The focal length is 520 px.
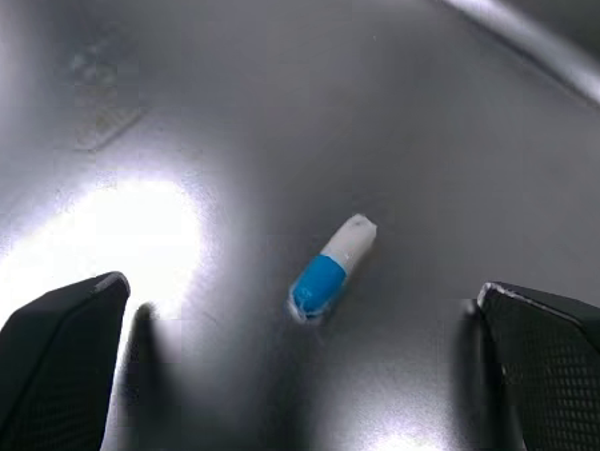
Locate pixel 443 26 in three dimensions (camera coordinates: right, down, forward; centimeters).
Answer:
(3.8, -5.4, 14.6)

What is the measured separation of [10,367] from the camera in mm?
60

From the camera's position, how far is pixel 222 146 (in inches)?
4.97

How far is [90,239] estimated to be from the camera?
115mm

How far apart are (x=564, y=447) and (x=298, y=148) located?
0.082 meters

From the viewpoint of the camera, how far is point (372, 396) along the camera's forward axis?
0.103m

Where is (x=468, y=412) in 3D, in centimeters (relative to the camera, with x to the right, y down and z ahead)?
(3.4, 3.8, 10.3)

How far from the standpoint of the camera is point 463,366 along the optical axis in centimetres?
10.7

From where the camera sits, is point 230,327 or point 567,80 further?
point 567,80

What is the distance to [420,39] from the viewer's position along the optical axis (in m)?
0.144

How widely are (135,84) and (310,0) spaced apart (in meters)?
0.054

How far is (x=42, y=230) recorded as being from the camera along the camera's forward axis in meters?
0.115

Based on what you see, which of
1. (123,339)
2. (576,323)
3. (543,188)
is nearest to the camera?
(576,323)

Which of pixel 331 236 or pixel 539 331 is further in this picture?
pixel 331 236

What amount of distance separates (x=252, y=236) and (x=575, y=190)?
3.04 inches

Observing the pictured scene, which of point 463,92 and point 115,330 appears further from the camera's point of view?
point 463,92

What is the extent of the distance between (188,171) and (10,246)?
0.144 ft

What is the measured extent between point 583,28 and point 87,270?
0.131m

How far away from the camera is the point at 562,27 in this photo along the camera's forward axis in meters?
0.134

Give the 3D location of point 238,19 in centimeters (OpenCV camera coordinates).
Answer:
(-1.7, -5.6, 14.4)

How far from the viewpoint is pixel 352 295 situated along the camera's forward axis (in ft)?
0.366

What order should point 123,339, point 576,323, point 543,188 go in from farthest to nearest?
point 543,188, point 123,339, point 576,323

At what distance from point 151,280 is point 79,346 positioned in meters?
0.040
